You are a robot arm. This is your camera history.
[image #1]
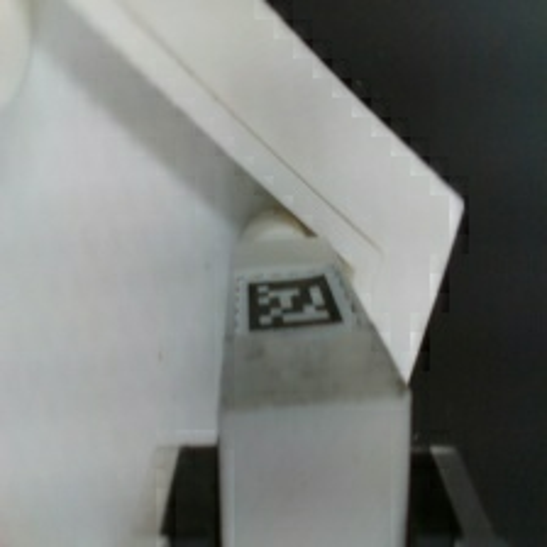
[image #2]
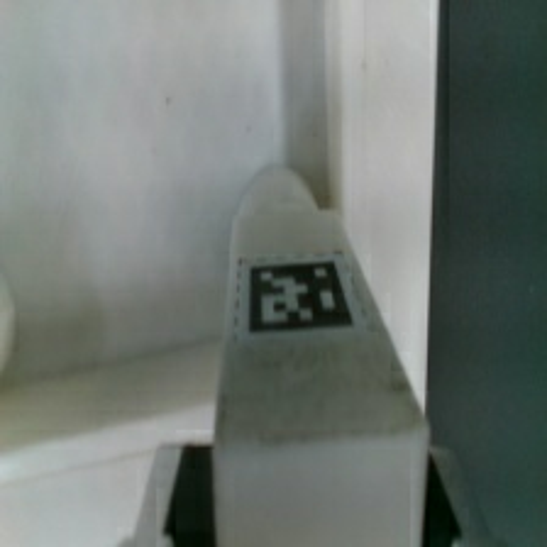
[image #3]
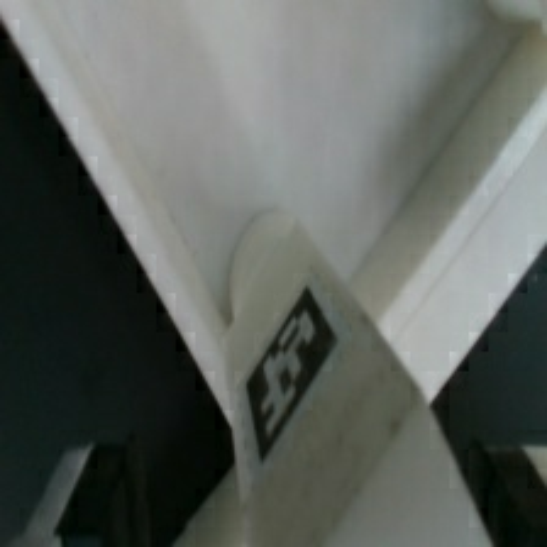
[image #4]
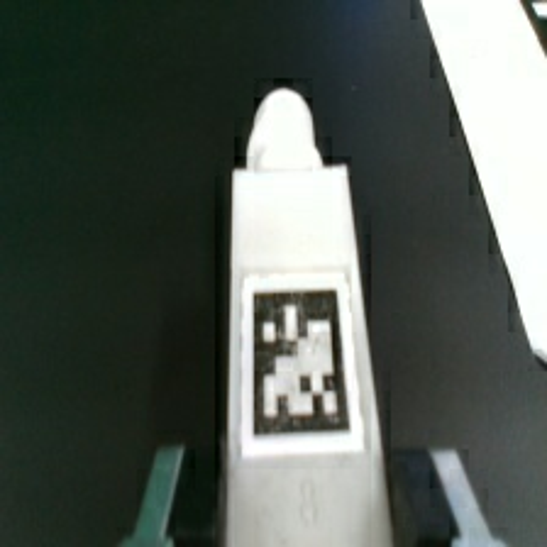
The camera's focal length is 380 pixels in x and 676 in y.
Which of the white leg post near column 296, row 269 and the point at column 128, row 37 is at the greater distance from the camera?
The point at column 128, row 37 is the farther one.
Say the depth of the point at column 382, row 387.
It's roughly 116 mm from the lens.
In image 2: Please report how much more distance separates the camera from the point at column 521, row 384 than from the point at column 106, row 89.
Depth difference is 39 mm.
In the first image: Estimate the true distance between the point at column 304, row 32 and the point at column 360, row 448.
approx 107 mm
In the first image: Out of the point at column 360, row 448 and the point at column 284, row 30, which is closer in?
The point at column 360, row 448, by the look of it.
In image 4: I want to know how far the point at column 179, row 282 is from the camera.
That's 125 mm.
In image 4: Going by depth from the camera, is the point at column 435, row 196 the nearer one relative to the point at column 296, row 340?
no
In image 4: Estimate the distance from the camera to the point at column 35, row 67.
Approximately 157 mm.
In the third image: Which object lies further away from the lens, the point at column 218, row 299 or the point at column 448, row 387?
Probably the point at column 448, row 387.
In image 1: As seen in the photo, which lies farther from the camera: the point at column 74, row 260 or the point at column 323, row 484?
The point at column 74, row 260 lies farther out.
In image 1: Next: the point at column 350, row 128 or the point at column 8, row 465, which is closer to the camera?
The point at column 350, row 128, I think.
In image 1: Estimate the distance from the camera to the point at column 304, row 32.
It's 145 mm away.
